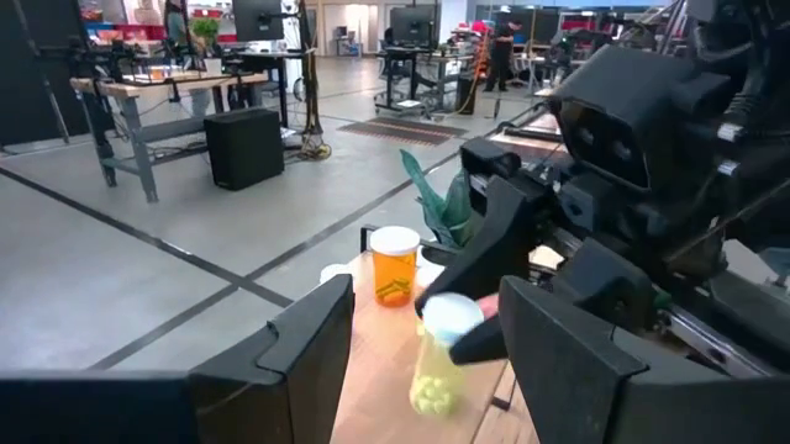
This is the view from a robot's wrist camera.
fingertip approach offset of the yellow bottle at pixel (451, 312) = 48mm
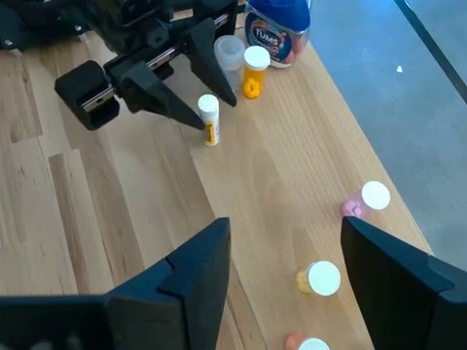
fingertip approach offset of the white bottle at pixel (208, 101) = 191mm
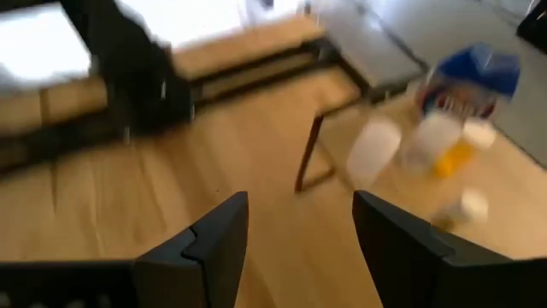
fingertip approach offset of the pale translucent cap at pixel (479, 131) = 131mm
